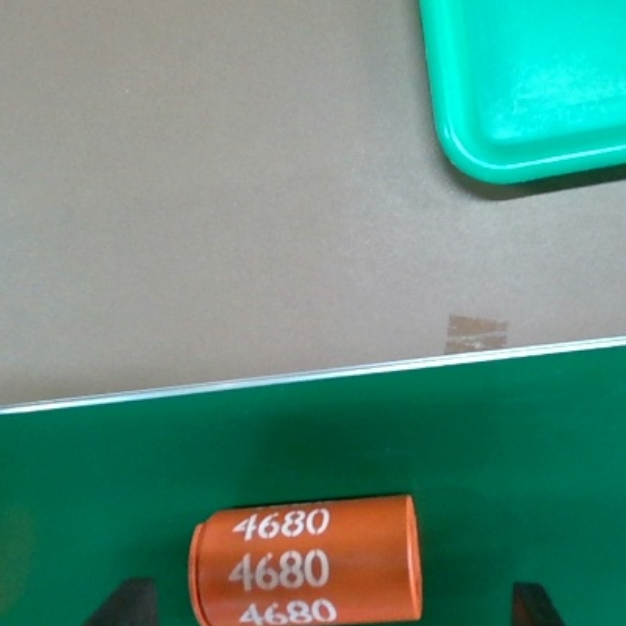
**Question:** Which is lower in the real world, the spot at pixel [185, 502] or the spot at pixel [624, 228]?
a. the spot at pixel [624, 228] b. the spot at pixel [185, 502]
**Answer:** a.

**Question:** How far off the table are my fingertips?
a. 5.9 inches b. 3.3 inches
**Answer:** a.

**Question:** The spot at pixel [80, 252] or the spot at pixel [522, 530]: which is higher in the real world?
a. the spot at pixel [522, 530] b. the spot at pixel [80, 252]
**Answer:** a.

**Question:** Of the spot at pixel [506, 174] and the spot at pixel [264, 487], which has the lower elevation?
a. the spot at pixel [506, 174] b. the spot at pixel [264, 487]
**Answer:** a.

